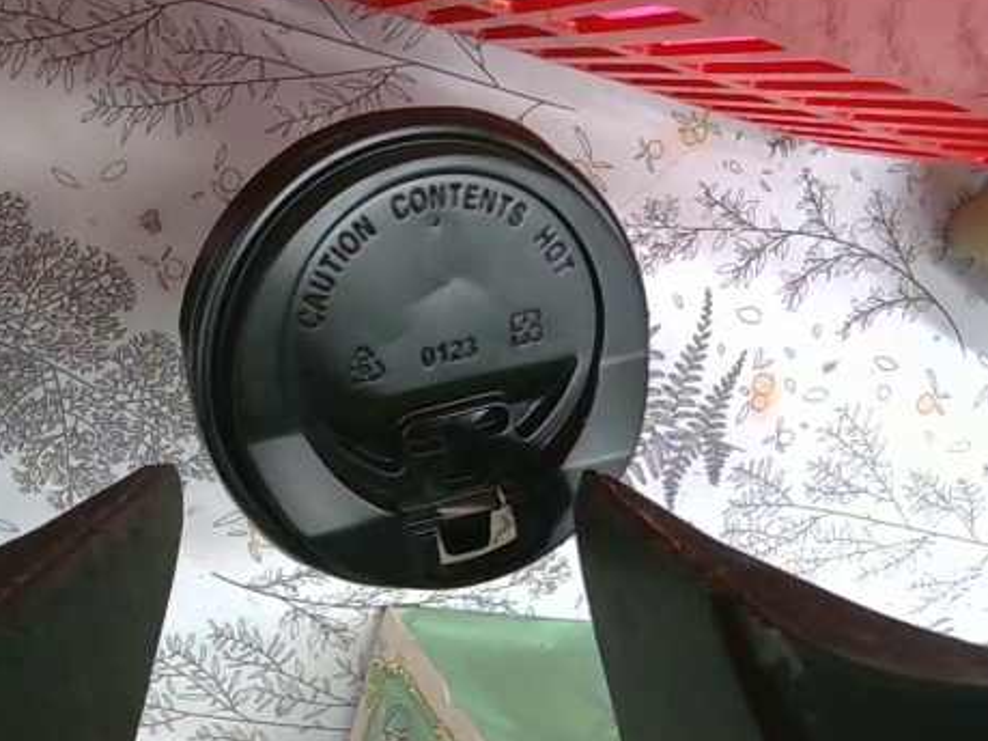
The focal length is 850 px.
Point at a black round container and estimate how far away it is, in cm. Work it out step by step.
Pixel: (414, 306)
Opposite edges: (382, 112), (454, 585)
Size in the image = sqrt((454 - 382)**2 + (585 - 112)**2) = 478 px
Real size ~ 8.5 cm
Distance = focal length * real size / size in the image = 850 * 8.5 / 478 = 15.1 cm
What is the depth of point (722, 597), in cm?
8.9
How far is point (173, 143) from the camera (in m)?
0.223
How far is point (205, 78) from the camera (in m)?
0.221
